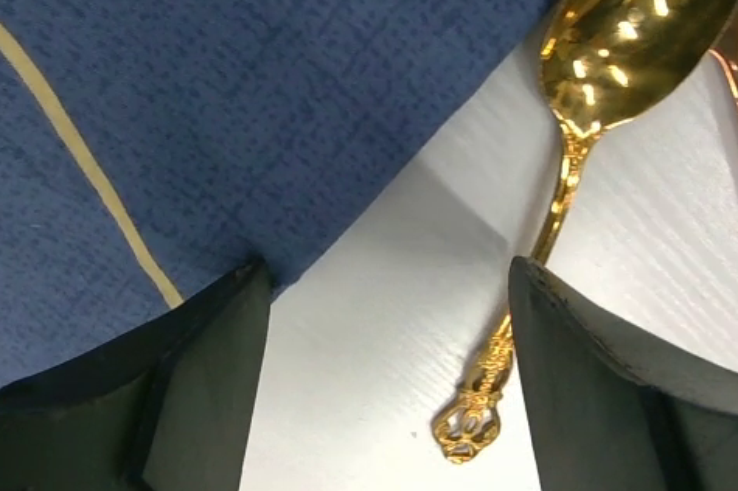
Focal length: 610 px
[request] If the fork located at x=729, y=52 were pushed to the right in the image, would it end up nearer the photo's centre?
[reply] No
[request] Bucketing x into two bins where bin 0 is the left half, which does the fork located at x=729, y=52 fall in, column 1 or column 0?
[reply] Column 1
